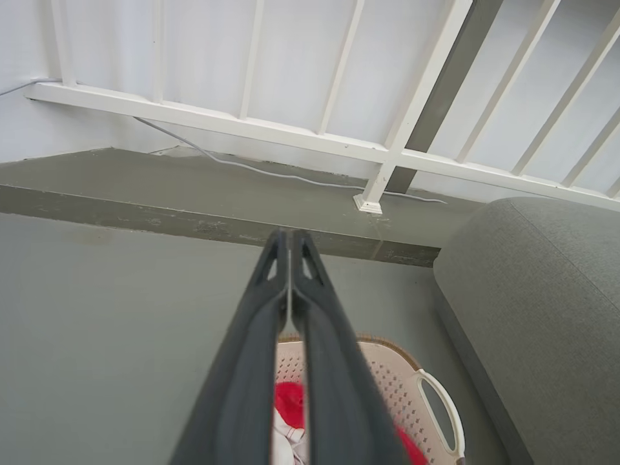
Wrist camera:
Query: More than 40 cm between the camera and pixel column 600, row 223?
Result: Yep.
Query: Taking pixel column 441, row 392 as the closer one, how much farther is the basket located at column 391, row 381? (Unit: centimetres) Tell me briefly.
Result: It's 6.9 cm deeper.
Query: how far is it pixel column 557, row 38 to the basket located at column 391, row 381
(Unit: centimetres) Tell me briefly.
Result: Roughly 95.5 cm in a straight line.
